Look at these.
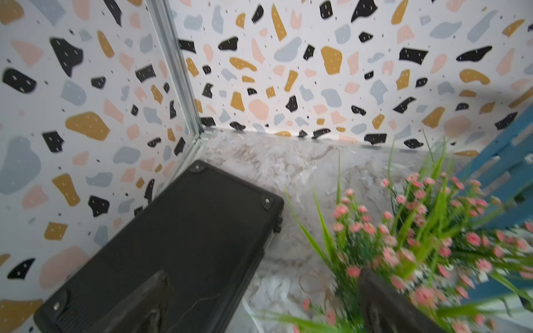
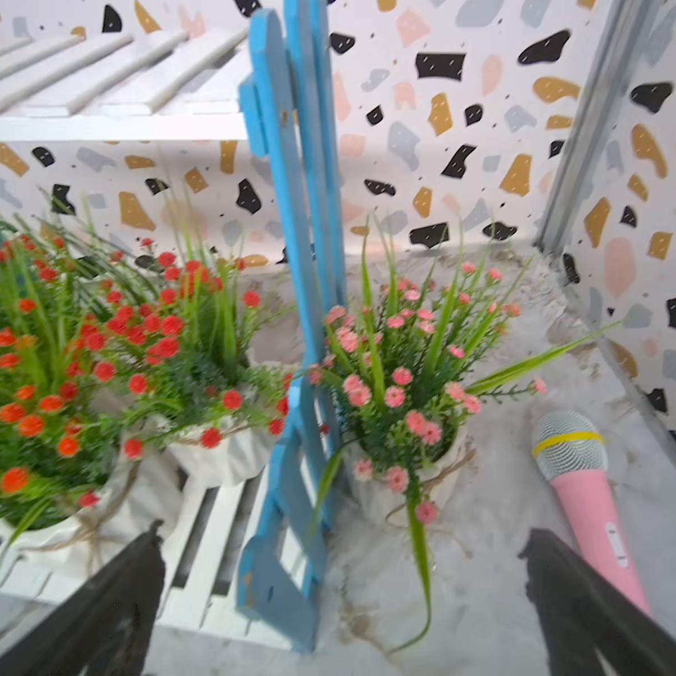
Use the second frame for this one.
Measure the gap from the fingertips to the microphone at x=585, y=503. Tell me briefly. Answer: The fingertips are 24.9 centimeters from the microphone at x=585, y=503.
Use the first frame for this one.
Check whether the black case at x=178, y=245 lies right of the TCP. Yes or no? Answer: No
